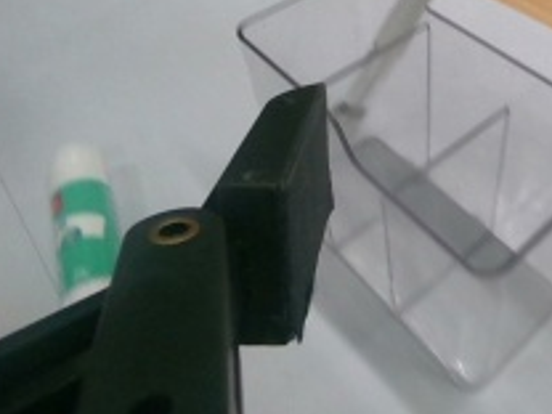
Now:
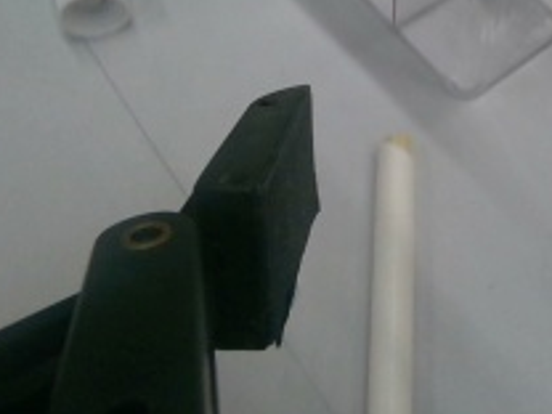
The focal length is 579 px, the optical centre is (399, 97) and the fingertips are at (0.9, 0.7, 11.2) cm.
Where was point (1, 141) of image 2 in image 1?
out of view
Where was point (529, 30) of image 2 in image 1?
[529, 308]
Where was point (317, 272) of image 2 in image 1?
out of view
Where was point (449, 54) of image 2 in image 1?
[452, 340]
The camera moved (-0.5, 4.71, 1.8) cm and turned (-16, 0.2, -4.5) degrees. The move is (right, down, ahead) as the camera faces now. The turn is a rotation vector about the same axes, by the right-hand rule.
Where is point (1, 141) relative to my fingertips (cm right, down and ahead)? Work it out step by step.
Match in image 1: out of view, so can't triangulate
Estimated depth ~ 20.5 cm
Right of the camera ~ -14.3 cm
Down from the camera ~ 1.6 cm
Offset = (right, down, depth) - fingertips = (-14.3, 1.6, 20.5) - (0.9, 0.7, 11.2) = (-15.2, 0.9, 9.3) cm
Between the fingers? no
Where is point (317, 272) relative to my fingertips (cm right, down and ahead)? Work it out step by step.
Match in image 1: out of view, so can't triangulate
Estimated depth ~ 18.5 cm
Right of the camera = (x - centre x) * depth / focal length = (317 - 399) * 18.5 / 579 = -2.6 cm
Down from the camera = (y - centre y) * depth / focal length = (272 - 97) * 18.5 / 579 = 5.6 cm
Offset = (right, down, depth) - fingertips = (-2.6, 5.6, 18.5) - (0.9, 0.7, 11.2) = (-3.5, 4.9, 7.3) cm
Between the fingers? no
